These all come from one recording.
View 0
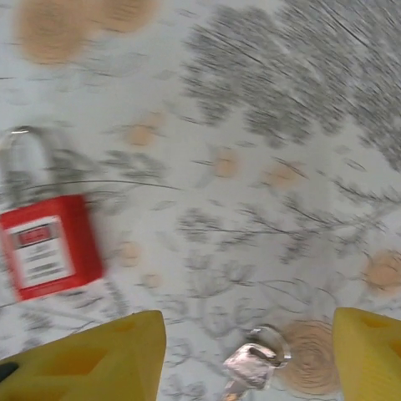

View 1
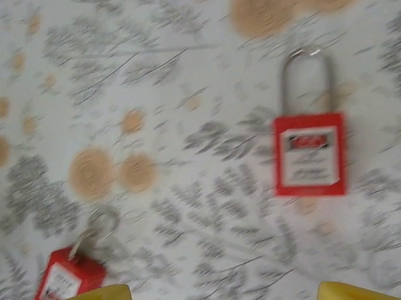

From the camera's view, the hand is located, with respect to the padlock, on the left.
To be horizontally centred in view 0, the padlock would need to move right.
